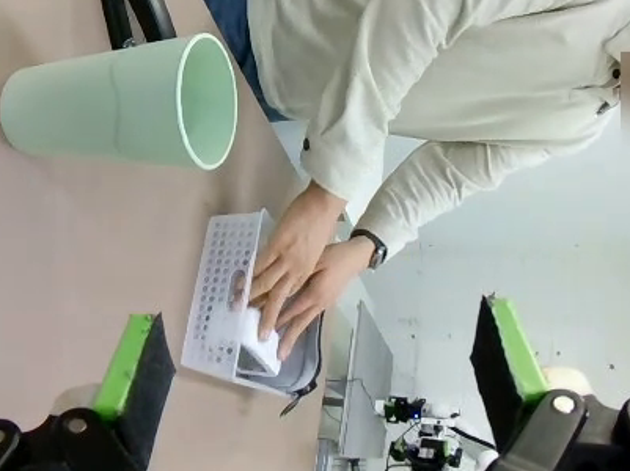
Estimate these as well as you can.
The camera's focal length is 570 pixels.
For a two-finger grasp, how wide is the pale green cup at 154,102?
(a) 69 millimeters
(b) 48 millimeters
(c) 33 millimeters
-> (a)
